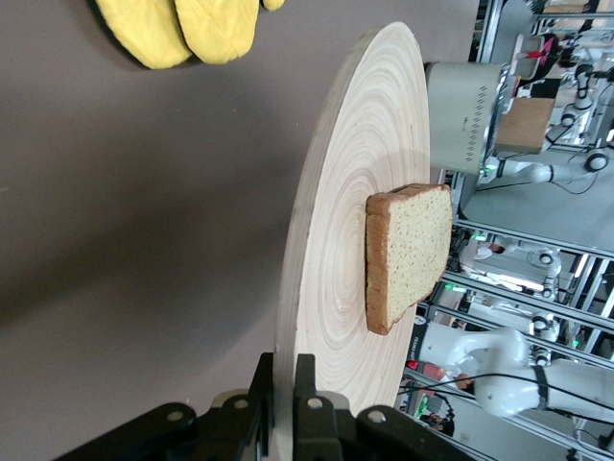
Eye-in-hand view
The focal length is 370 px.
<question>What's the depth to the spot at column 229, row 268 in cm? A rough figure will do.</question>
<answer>43 cm</answer>
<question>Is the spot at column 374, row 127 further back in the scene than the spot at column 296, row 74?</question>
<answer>nope</answer>
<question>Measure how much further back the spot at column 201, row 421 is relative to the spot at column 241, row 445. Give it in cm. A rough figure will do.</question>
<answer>2 cm</answer>
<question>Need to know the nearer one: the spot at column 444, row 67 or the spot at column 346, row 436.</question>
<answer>the spot at column 346, row 436</answer>
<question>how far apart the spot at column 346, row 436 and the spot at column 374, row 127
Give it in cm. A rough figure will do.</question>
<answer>19 cm</answer>
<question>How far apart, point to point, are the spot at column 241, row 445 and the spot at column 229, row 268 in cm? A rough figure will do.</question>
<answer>35 cm</answer>
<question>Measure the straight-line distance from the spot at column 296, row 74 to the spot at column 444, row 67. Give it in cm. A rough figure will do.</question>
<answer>55 cm</answer>
